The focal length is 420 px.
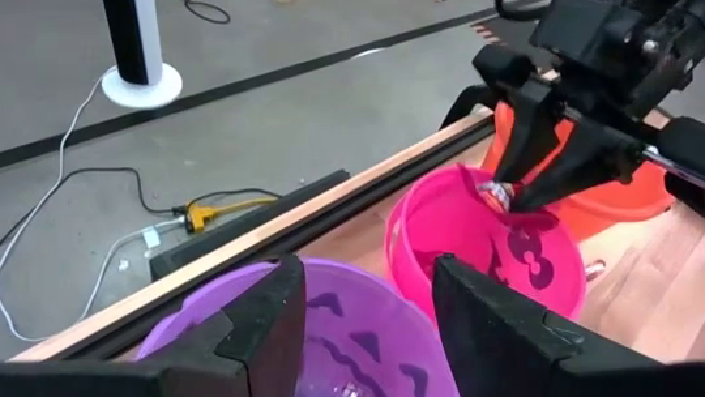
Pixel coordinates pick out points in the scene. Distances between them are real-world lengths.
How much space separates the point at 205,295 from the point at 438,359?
0.135 m

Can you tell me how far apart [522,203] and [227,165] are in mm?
1329

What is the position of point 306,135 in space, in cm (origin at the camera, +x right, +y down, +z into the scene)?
(-18.6, -25.1, 167.7)

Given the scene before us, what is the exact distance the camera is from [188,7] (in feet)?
6.658

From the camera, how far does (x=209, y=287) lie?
0.743 feet

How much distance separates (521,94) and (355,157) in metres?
1.365

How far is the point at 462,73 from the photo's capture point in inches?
87.26

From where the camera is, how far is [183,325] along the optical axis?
0.224 metres

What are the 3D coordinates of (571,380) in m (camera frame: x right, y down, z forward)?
(0.028, 0.024, 0.055)

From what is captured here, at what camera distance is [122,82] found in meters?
1.577

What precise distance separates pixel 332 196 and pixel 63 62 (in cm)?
171.0

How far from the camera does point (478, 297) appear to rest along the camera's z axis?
0.081m

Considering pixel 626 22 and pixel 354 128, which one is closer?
pixel 626 22

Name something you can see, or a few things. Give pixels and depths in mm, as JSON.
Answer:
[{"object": "purple bucket", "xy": [342, 340], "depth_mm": 303}]

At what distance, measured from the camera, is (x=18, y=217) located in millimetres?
1191

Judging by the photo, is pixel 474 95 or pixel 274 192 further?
pixel 274 192

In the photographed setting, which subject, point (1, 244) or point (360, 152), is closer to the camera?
point (1, 244)

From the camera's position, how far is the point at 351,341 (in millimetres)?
299
